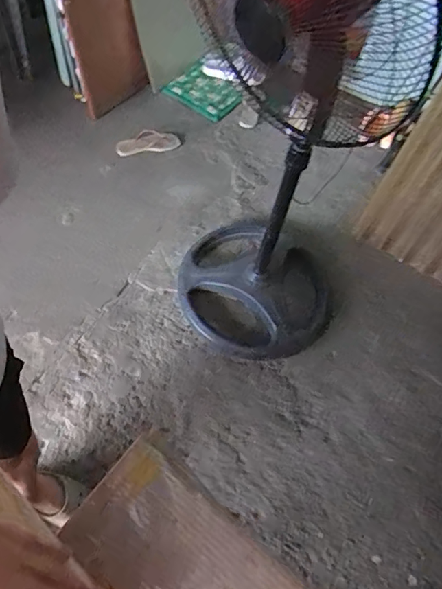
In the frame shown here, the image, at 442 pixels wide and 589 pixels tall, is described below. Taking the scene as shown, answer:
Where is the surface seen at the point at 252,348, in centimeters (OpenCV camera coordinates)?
(8.4, 15.6, 140.1)

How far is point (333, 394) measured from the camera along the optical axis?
1385mm

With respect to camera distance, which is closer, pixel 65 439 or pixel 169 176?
pixel 65 439

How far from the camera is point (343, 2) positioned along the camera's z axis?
65.6 cm

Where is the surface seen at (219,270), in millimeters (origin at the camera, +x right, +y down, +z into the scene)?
(-11, -78, 1483)

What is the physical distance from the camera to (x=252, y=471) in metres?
1.25

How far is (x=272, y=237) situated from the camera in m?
1.51

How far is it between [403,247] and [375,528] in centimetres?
89.5

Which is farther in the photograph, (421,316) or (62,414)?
(421,316)

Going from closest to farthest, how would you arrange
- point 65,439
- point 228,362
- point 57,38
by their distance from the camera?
1. point 65,439
2. point 228,362
3. point 57,38

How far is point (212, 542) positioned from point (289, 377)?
36.90 inches

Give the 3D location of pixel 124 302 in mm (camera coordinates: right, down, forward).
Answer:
(-312, 23, 1442)

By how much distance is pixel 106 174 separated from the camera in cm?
167.9

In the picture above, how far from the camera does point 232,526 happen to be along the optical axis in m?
0.48

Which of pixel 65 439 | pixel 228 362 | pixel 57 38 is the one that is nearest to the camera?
pixel 65 439

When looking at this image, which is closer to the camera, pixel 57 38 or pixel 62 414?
pixel 62 414

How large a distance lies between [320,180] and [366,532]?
117.9 cm

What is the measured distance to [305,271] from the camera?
5.036 feet

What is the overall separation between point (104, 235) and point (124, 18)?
3.212ft

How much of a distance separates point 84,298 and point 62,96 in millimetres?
1010

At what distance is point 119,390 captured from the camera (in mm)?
1296

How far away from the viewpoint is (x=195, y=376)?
4.404 feet

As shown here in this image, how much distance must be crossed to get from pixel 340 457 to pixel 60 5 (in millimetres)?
1762
